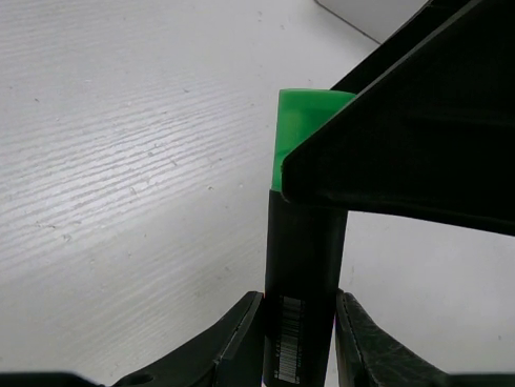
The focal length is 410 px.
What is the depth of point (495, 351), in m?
0.374
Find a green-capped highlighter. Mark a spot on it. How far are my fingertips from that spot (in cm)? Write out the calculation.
Where the fingertips would meet: pixel (300, 300), depth ~ 14.9 cm
Green-capped highlighter: pixel (305, 241), depth ~ 13.3 cm
Ahead = object depth - fingertip depth = 13.3 - 14.9 = -1.6 cm
Right of the fingertips ~ 0.2 cm
Down from the fingertips ~ -2.1 cm
Total distance = sqrt(ahead**2 + right**2 + down**2) = sqrt((-1.6)**2 + 0.2**2 + (-2.1)**2) = 2.6 cm
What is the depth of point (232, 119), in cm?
27.1
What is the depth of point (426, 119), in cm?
9.5
